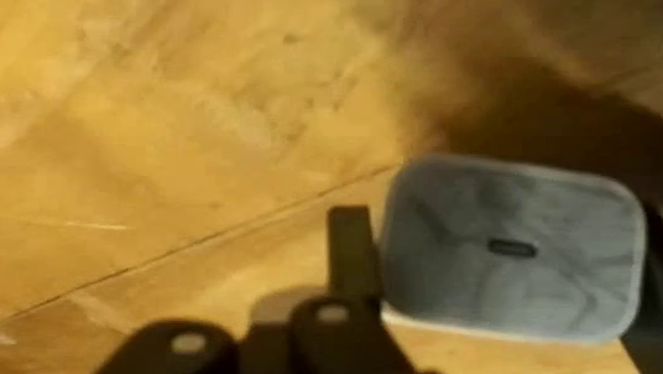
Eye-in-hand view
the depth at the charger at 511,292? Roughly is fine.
15 centimetres.
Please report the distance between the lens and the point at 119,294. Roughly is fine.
38 centimetres.
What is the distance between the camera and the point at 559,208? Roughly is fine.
15 centimetres.
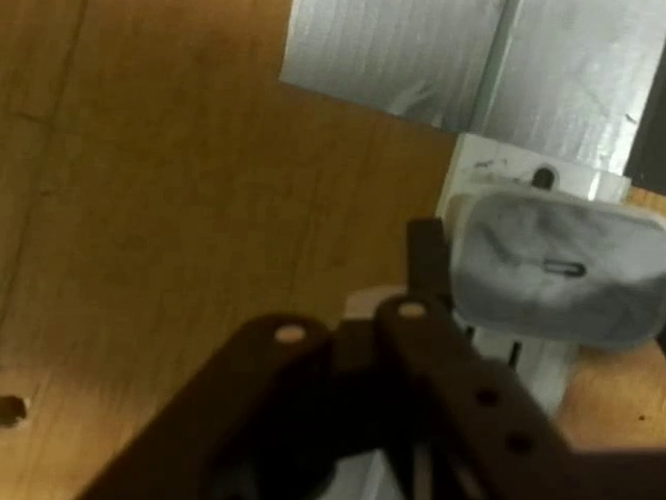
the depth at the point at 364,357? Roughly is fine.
12 centimetres.
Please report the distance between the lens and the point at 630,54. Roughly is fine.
18 centimetres.
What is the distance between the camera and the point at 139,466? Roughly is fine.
9 centimetres.
